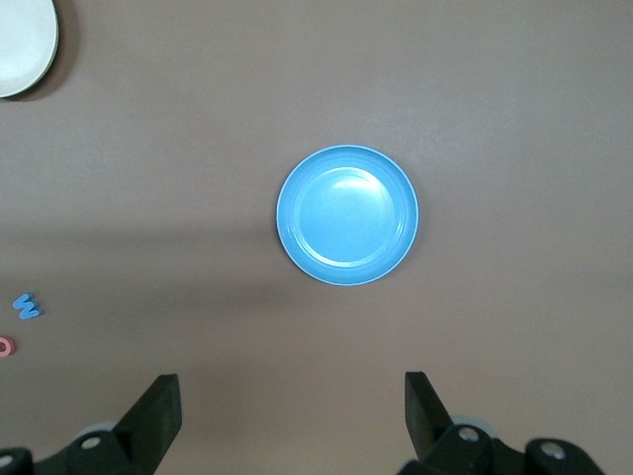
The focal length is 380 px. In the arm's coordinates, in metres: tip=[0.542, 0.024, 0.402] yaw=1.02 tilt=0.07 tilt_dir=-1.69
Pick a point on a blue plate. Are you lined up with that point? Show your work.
Blue plate: pixel (348, 203)
Going straight down, the gripper lands at: (325, 240)
Gap right in the image ≈ 0.033 m
Gap up in the image ≈ 0.053 m
Image right, in the arm's axes = (cos(yaw), sin(yaw)) = (cos(1.02), sin(1.02)) = (0.523, 0.852)
Image up, in the arm's axes = (-sin(yaw), cos(yaw)) = (-0.852, 0.523)
Move = gap right · image right + gap up · image up = 0.033 · (0.523, 0.852) + 0.053 · (-0.852, 0.523) = (-0.028, 0.056) m
New position = tip + move = (0.542, 0.024) + (-0.028, 0.056) = (0.514, 0.080) m
Distance to move = √((-0.028)² + 0.056²) = 0.063 m
Lined up (within 0.02 m)? 0.063 ≥ 0.02, so no
